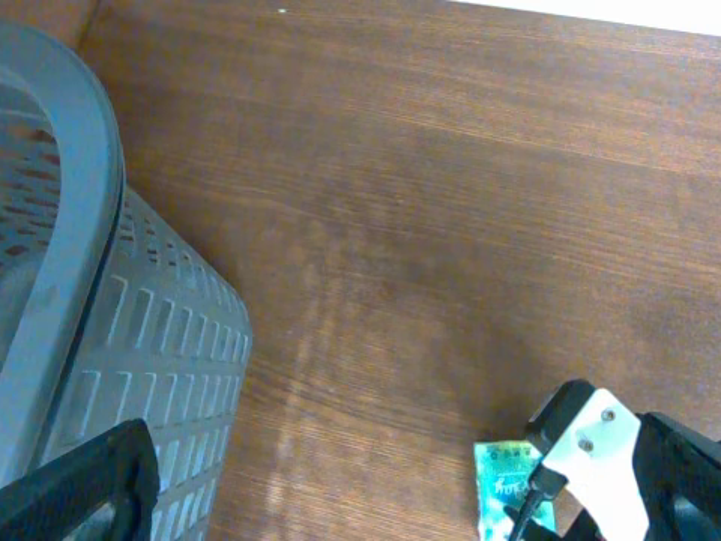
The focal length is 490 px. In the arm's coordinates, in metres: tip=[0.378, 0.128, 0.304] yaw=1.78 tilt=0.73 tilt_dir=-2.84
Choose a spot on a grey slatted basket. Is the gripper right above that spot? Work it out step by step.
Grey slatted basket: pixel (54, 260)
Where the gripper would land: (429, 417)
Gap right in the image ~ -0.111 m
Gap up in the image ~ 0.050 m
Image right, in the arm's axes = (cos(yaw), sin(yaw)) = (cos(1.78), sin(1.78)) = (-0.208, 0.978)
Image up, in the arm's axes = (-sin(yaw), cos(yaw)) = (-0.978, -0.208)
Move = gap right * image right + gap up * image up = -0.111 * (-0.208, 0.978) + 0.050 * (-0.978, -0.208) = (-0.026, -0.119) m
Target = tip + move = (0.378, 0.128) + (-0.026, -0.119) = (0.352, 0.009) m
Length of the move = sqrt((-0.026)**2 + (-0.119)**2) = 0.122 m
Lined up (within 0.02 m)? 0.122 >= 0.02, so no
